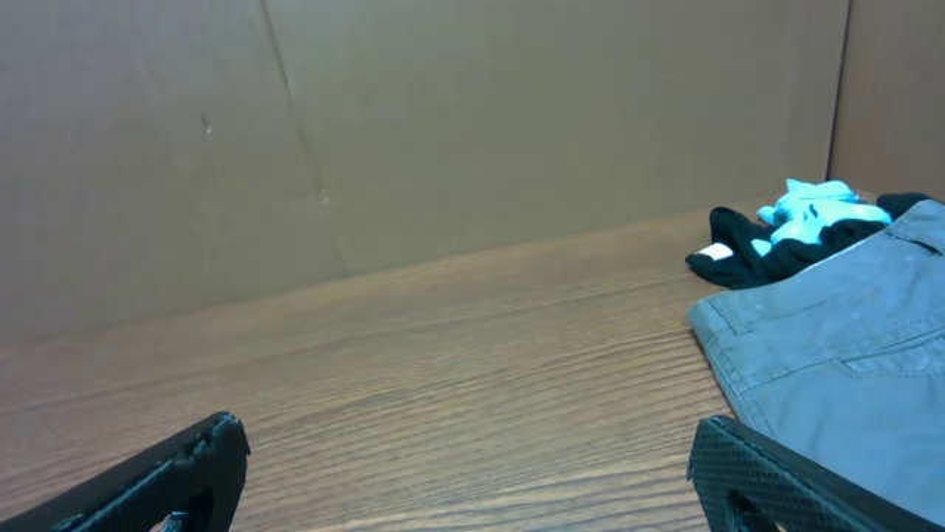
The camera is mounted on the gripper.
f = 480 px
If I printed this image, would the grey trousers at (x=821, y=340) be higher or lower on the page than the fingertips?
higher
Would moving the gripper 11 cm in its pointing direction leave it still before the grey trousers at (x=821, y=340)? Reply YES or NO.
YES
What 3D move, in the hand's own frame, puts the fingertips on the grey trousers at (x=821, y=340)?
right 24.1 cm, then down 11.2 cm, then forward 20.4 cm
